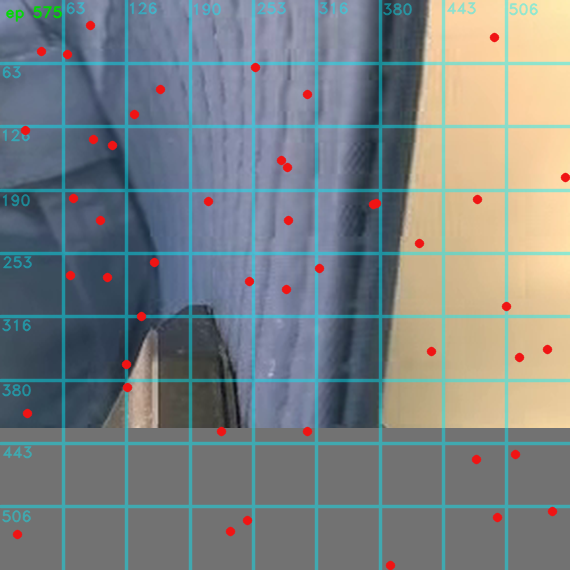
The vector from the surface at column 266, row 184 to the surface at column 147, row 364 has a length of 23 mm.
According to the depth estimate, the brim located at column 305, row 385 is 59 mm from the camera.
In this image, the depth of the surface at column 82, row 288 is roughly 134 mm.
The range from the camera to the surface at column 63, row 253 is 135 mm.
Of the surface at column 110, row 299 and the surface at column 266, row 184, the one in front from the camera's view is the surface at column 266, row 184.
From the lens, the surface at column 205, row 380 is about 73 mm away.
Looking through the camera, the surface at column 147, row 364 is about 75 mm away.
